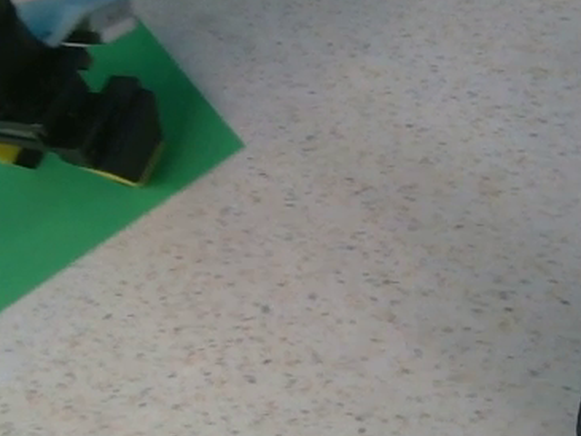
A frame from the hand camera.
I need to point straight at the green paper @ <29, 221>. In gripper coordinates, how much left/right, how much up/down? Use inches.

Left: 6.8 inches, then down: 5.8 inches

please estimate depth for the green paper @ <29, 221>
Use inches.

16.9 inches

